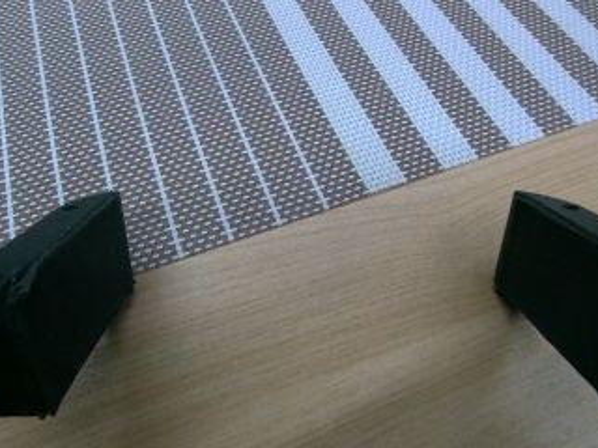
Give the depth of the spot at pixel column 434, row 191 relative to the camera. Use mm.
About 108 mm.

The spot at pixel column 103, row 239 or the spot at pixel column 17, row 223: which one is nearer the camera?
The spot at pixel column 103, row 239.

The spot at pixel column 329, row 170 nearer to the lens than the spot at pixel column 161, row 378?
No.

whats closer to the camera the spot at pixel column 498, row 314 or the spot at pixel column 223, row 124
The spot at pixel column 498, row 314.

